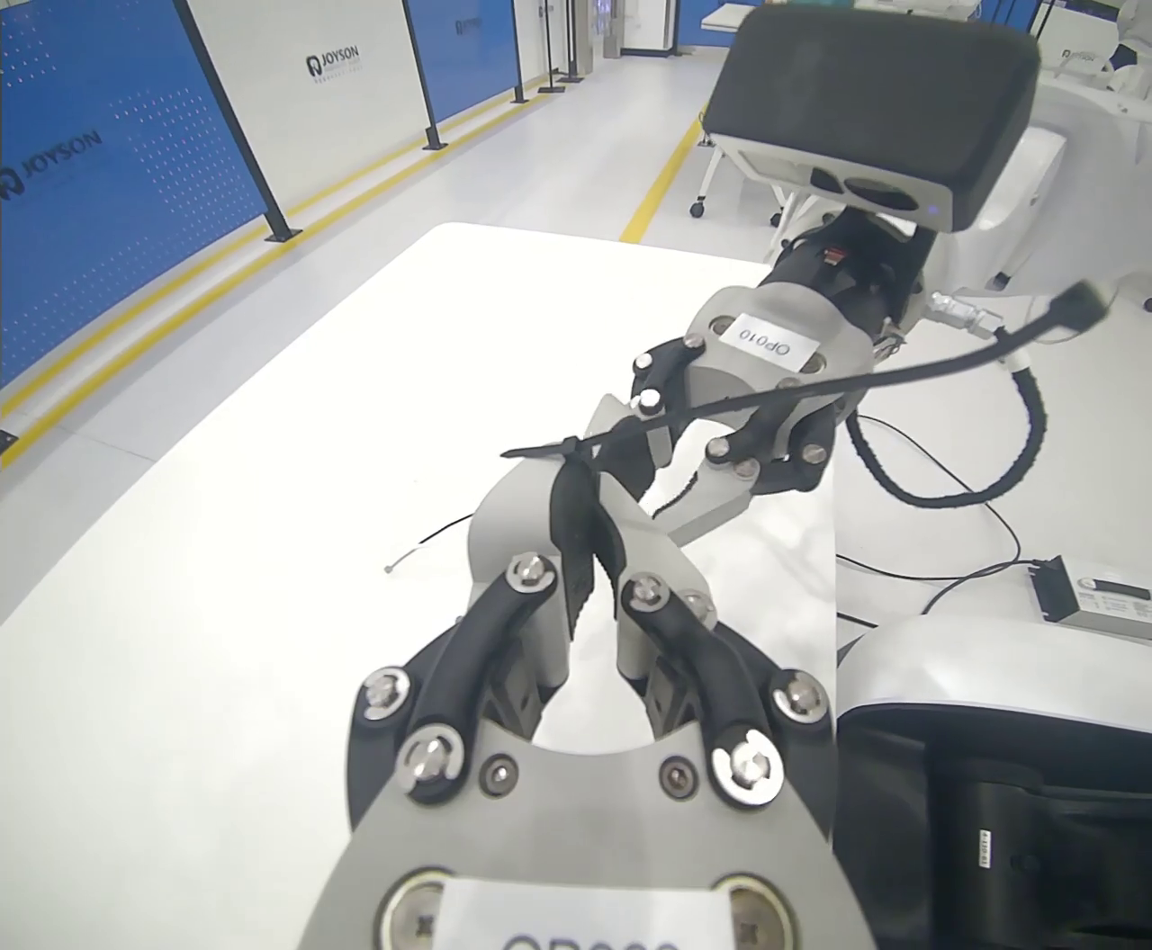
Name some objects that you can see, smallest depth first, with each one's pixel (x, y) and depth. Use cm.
- white wheeled table: [177, 692]; 26.5 cm
- white partition panel: [319, 93]; 203.1 cm
- blue partition panel: [468, 54]; 281.7 cm
- white partition panel: [530, 22]; 329.2 cm
- blue partition panel: [691, 13]; 398.1 cm
- white partition panel: [649, 24]; 409.0 cm

